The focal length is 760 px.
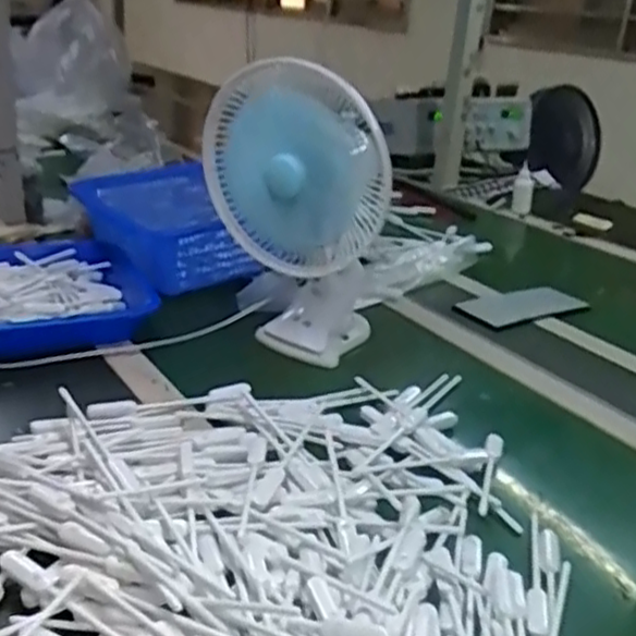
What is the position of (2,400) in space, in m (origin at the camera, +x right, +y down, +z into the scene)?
(-0.303, 0.079, 0.733)

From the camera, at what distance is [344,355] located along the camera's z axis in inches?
35.11

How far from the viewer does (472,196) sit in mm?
1658

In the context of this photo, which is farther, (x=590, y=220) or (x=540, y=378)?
(x=590, y=220)

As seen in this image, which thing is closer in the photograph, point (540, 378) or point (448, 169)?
point (540, 378)

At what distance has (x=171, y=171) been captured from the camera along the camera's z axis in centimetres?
120.5

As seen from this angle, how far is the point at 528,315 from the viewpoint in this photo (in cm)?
101.4

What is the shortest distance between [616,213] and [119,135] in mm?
972

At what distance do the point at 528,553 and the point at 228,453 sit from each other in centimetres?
25.4

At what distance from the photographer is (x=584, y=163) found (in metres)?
2.144

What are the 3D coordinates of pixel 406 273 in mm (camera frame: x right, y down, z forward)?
(129, -64, 1113)

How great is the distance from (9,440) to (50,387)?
0.091 m

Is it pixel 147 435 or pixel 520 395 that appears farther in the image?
pixel 520 395

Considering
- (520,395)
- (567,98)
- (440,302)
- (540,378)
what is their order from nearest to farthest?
1. (520,395)
2. (540,378)
3. (440,302)
4. (567,98)

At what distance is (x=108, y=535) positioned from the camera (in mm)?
509

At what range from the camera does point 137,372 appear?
798 millimetres

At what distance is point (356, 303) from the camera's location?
99.8 cm

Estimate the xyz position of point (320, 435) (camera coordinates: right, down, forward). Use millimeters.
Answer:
(2, 102, 662)

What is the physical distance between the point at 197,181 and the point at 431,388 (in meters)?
0.545

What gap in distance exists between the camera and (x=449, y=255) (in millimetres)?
1185

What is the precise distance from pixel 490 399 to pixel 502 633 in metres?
0.352

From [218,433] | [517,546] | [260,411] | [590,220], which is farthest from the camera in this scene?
[590,220]

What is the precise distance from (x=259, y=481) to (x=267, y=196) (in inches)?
14.02
